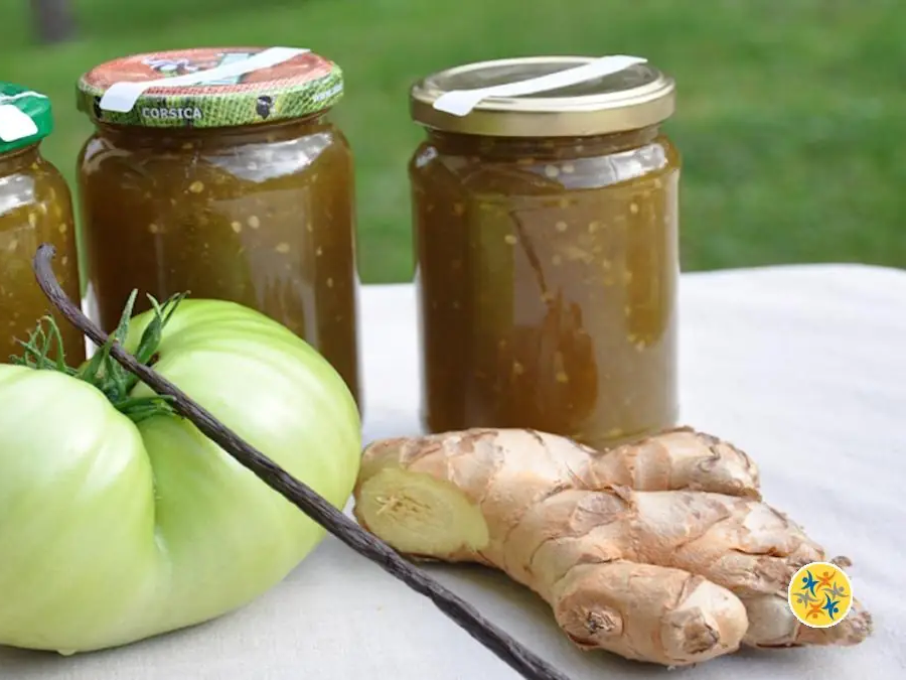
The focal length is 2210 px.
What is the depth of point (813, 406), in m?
0.742
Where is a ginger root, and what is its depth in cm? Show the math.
Position in the image: (606, 537)
Edges: (363, 468), (871, 618)
Size in the image = √((871 − 363)² + (618 − 468)²) = 530 px
Physical size ≈ 14.7 cm
Distance from the camera = focal length × physical size ÷ size in the image = 2210 × 14.7 ÷ 530 = 61.3 cm
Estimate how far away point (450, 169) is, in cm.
68.6
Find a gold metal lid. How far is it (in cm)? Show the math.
Position in the image: (544, 97)
Edges: (411, 102), (674, 92)
Size in the image = √((674 − 411)² + (102 − 92)²) = 263 px
Physical size ≈ 8.0 cm
Distance from the camera = focal length × physical size ÷ size in the image = 2210 × 8.0 ÷ 263 = 67.2 cm
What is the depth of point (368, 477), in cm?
64.6
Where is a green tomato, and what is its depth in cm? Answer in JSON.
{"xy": [93, 489], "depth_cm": 57.1}
